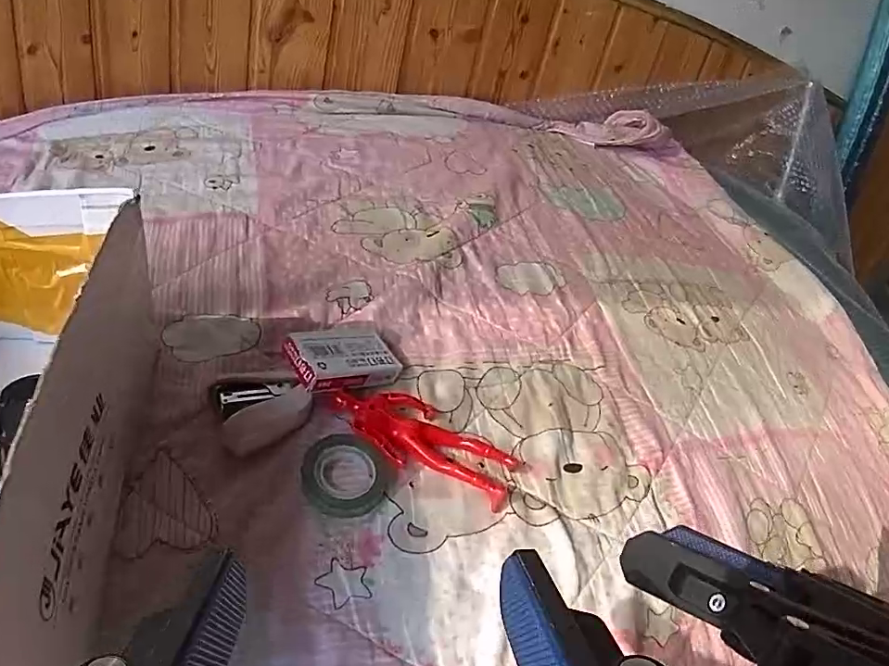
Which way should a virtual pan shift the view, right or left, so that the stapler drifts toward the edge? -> right
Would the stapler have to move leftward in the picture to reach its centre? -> no
